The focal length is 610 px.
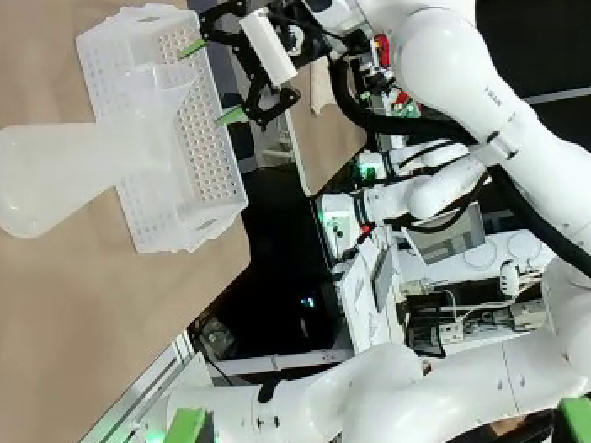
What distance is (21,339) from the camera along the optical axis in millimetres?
504

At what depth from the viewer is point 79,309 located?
59.6cm

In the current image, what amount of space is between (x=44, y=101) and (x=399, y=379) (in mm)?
564

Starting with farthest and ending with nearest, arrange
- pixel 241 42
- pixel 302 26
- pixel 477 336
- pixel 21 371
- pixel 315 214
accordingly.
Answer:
1. pixel 477 336
2. pixel 315 214
3. pixel 241 42
4. pixel 302 26
5. pixel 21 371

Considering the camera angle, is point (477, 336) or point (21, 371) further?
point (477, 336)

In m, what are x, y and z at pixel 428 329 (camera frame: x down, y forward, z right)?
(0.796, 4.368, 0.972)

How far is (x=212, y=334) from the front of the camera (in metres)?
2.540

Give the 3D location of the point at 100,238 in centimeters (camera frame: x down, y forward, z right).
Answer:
(1.7, 65.3, -21.7)

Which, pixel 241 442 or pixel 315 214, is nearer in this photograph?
pixel 241 442

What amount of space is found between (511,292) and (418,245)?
536 mm

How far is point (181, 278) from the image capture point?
0.807 meters

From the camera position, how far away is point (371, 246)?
7.771ft

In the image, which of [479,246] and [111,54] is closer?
[111,54]

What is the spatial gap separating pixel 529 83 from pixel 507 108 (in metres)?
4.553

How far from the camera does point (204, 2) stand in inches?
132.59

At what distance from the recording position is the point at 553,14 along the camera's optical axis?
4.465 m

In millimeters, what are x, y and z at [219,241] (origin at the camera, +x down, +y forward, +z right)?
(30, 938, -118)

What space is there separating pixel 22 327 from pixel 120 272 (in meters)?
0.180

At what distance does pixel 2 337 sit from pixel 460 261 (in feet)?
9.271

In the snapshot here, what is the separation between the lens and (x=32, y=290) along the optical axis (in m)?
0.534

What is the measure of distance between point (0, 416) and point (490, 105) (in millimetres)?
538

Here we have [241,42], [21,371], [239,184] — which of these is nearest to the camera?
[21,371]

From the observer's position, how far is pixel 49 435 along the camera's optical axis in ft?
1.661
